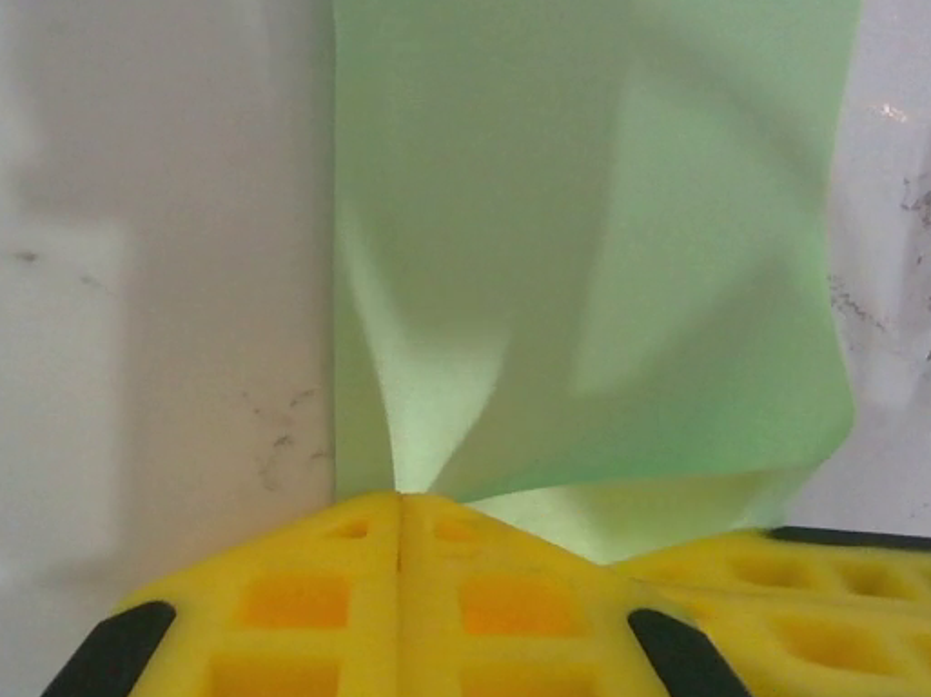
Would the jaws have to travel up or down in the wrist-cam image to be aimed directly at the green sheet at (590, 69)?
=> up
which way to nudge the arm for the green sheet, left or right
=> right
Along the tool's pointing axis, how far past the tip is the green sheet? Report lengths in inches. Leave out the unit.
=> 1.0
